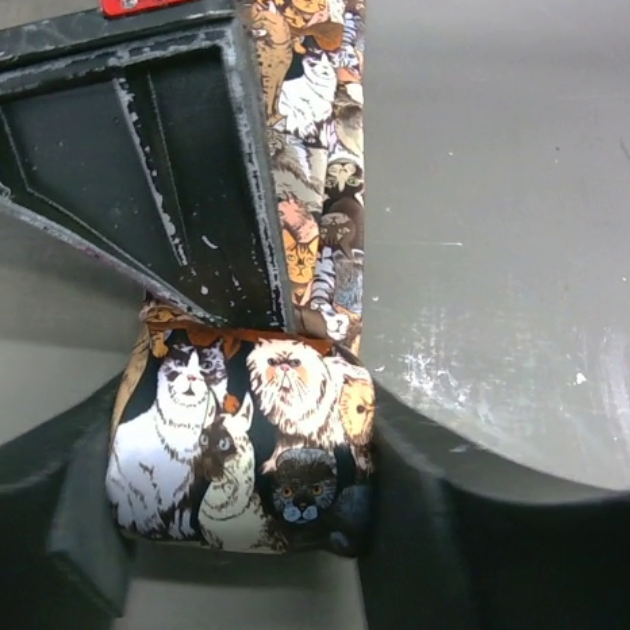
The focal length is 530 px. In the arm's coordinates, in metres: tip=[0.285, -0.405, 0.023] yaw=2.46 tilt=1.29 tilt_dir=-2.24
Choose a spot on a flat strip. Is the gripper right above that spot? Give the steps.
Flat strip: at (321, 184)
Where the gripper would land: (242, 374)
Offset right in the picture ≈ 0.020 m
Offset up in the picture ≈ 0.038 m
Picture right, in the arm's axes = (cos(yaw), sin(yaw)) = (cos(2.46), sin(2.46)) = (-0.777, 0.630)
Picture up, in the arm's axes = (-sin(yaw), cos(yaw)) = (-0.630, -0.777)
Move = offset right · picture right + offset up · picture up = 0.020 · (-0.777, 0.630) + 0.038 · (-0.630, -0.777) = (-0.039, -0.017) m
Target = tip + move = (0.285, -0.405) + (-0.039, -0.017) = (0.246, -0.422) m
Length of the move = √((-0.039)² + (-0.017)²) = 0.043 m
Lined up (within 0.02 m)? 0.043 ≥ 0.02, so no
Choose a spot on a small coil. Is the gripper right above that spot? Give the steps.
Small coil: at (239, 448)
Where the gripper would land: (242, 374)
Offset right in the picture ≈ 0.001 m
Offset up in the picture ≈ -0.026 m
Picture right, in the arm's axes = (cos(yaw), sin(yaw)) = (cos(2.46), sin(2.46)) = (-0.777, 0.630)
Picture up, in the arm's axes = (-sin(yaw), cos(yaw)) = (-0.630, -0.777)
Move = offset right · picture right + offset up · picture up = 0.001 · (-0.777, 0.630) + (-0.026) · (-0.630, -0.777) = (0.016, 0.021) m
Target = tip + move = (0.285, -0.405) + (0.016, 0.021) = (0.301, -0.384) m
Length of the move = √(0.016² + 0.021²) = 0.026 m
Lined up (within 0.02 m)? 0.026 ≥ 0.02, so no
